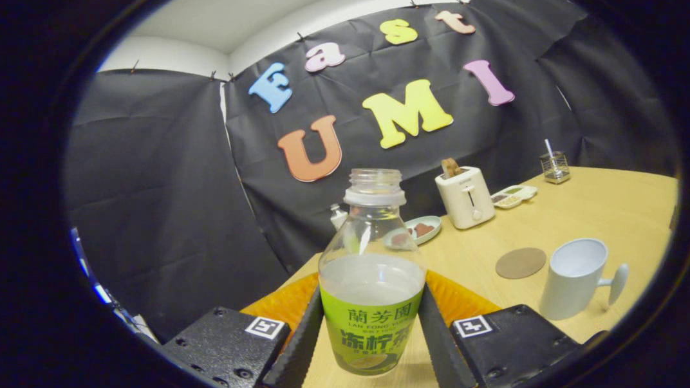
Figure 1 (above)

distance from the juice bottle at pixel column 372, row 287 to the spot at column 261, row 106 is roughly 1.159 m
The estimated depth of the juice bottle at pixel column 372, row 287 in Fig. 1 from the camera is 0.094 m.
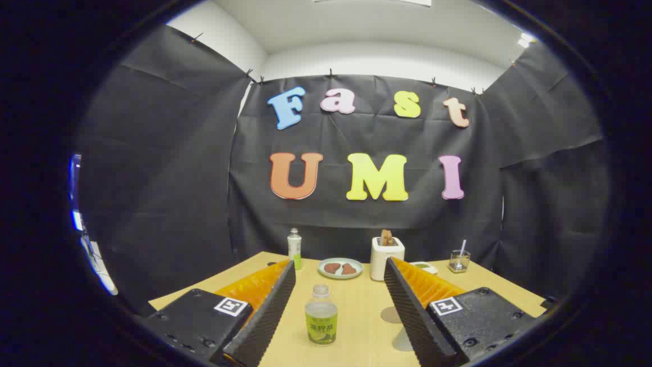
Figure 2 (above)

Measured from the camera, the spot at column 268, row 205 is 0.968 m away.
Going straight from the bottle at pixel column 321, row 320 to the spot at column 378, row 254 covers 0.411 m.
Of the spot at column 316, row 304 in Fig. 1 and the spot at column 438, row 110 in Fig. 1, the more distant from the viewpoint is the spot at column 438, row 110 in Fig. 1.
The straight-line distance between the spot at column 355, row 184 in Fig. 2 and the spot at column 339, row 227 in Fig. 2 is 0.268 m.
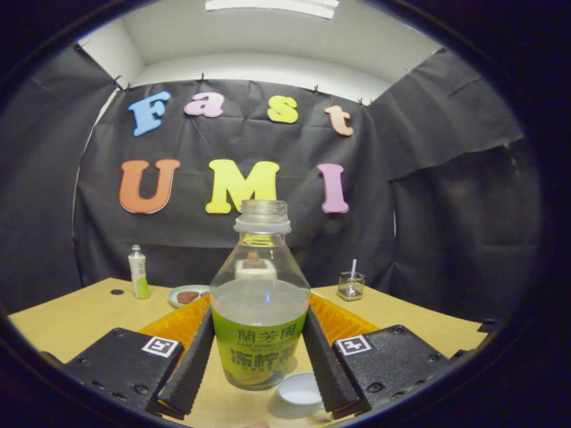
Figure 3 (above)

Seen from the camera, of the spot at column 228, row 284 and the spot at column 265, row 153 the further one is the spot at column 265, row 153.
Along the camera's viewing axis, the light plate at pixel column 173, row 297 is 0.476 m out.
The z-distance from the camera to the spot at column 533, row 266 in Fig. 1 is 0.198 m.
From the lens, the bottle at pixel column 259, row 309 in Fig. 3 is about 0.089 m away.
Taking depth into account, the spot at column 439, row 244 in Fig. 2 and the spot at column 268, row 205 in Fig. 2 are 0.994 m apart.
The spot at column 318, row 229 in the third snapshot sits 0.885 m from the camera.
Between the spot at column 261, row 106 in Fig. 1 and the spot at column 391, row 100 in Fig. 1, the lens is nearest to the spot at column 391, row 100 in Fig. 1.
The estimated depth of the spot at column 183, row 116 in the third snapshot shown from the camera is 0.767 m.
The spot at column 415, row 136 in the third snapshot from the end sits 0.774 m from the camera.
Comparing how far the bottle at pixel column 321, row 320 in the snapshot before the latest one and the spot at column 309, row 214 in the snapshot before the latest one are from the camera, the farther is the spot at column 309, row 214 in the snapshot before the latest one.
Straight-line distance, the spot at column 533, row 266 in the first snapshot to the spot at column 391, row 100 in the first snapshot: 0.844 m.
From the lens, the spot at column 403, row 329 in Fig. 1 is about 0.098 m away.
